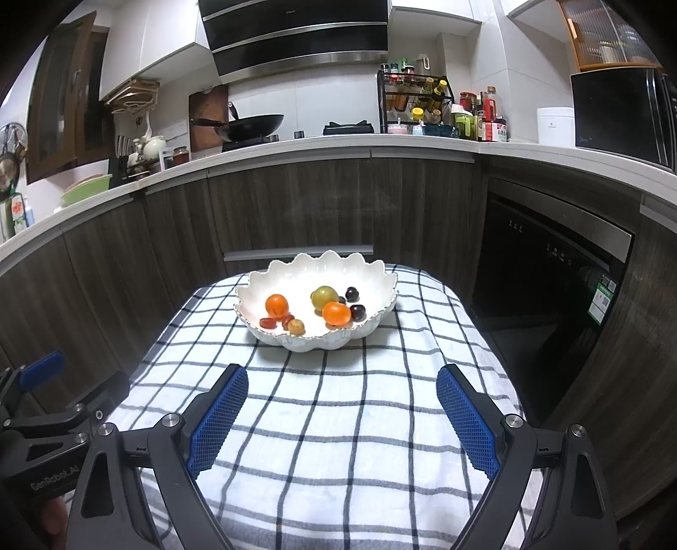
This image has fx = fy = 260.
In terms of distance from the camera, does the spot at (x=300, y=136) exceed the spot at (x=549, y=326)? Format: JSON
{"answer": true}
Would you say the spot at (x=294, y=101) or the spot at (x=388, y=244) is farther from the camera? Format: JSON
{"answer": "spot at (x=294, y=101)"}
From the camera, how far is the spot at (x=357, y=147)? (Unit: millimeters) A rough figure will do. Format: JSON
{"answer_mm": 734}
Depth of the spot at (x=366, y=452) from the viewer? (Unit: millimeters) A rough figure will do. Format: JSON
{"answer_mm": 240}
